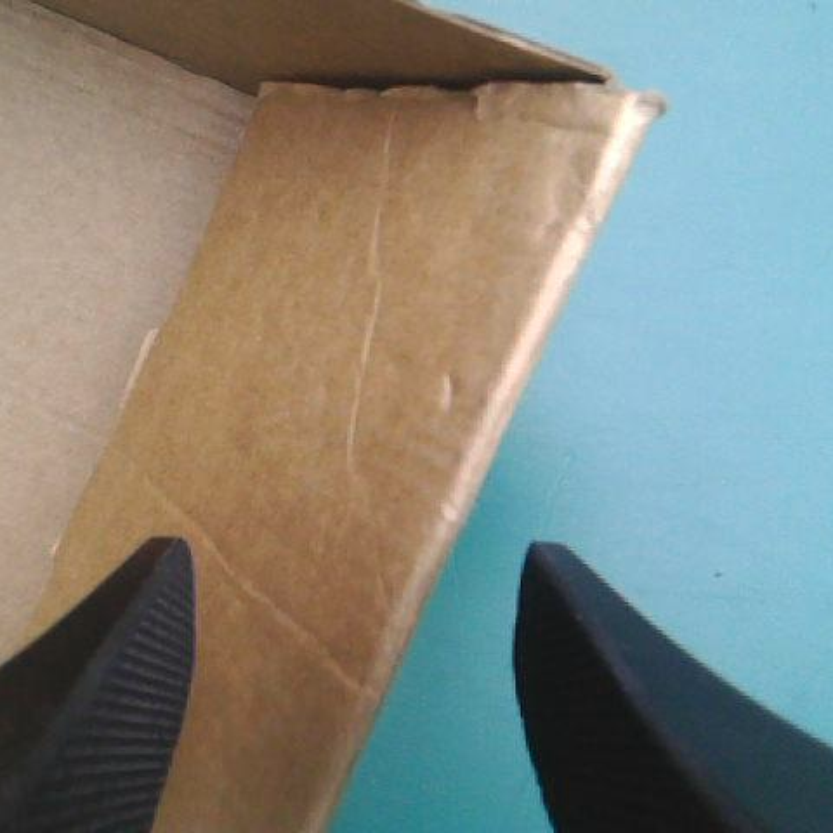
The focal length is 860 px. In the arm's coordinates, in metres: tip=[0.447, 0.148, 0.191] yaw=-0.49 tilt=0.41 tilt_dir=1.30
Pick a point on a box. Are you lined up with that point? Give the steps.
Box: pixel (353, 195)
Where the gripper would land: (354, 601)
Error right in the picture ≈ -0.004 m
Error up in the picture ≈ 0.065 m
Picture right, in the arm's axes = (cos(yaw), sin(yaw)) = (cos(-0.49), sin(-0.49)) = (0.882, -0.471)
Picture up, in the arm's axes = (-sin(yaw), cos(yaw)) = (0.471, 0.882)
Move = error right * picture right + error up * picture up = -0.004 * (0.882, -0.471) + 0.065 * (0.471, 0.882) = (0.027, 0.059) m
Goal = tip + move = (0.447, 0.148) + (0.027, 0.059) = (0.474, 0.207) m
Length of the move = sqrt(0.027^2 + 0.059^2) = 0.065 m
Lined up (within 0.02 m)? 0.065 >= 0.02, so no
